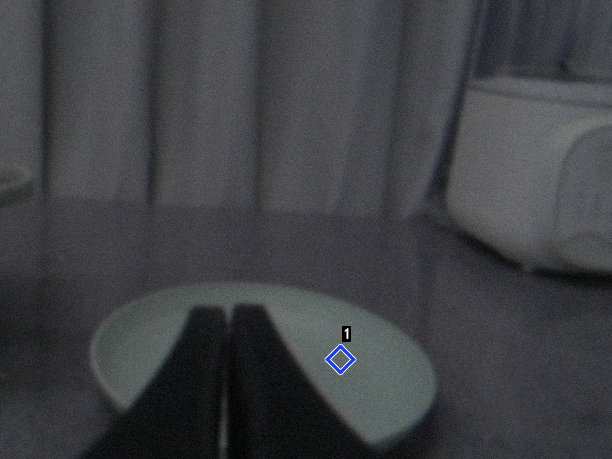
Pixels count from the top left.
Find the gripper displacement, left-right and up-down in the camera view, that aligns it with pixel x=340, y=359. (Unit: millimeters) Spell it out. right: seventy-three millimetres / down: one hundred eighty-six millimetres
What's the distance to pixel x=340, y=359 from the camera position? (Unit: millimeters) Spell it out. four hundred thirty millimetres
